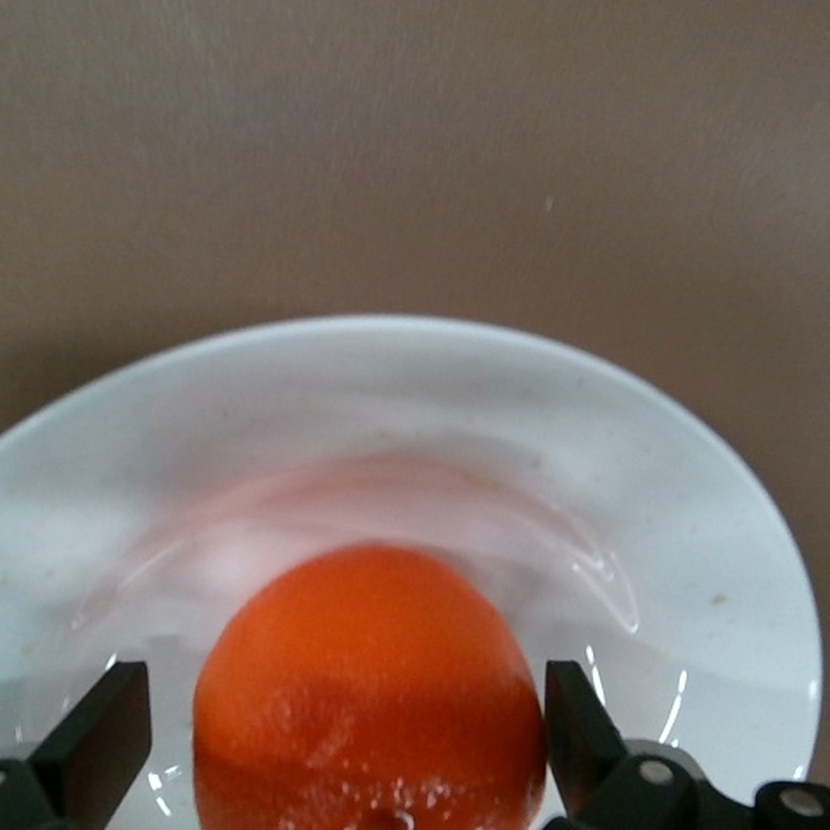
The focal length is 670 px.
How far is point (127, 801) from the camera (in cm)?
17.1
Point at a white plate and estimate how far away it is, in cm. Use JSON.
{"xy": [114, 526], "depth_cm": 13.7}
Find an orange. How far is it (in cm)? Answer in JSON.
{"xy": [363, 699], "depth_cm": 11.9}
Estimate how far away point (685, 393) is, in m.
0.168
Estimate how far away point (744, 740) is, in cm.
16.9
